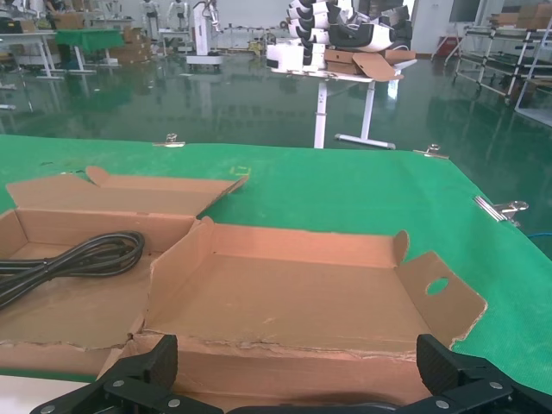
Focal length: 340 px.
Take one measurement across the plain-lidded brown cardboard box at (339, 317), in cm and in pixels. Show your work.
Actual span ≈ 25.0 cm
Endpoints: (148, 304), (471, 326)
Apparent span = √((471 - 148)² + (326 - 304)²) = 324 px
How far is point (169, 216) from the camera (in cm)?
39.6
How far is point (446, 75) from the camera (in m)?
4.67
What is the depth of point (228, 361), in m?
0.25
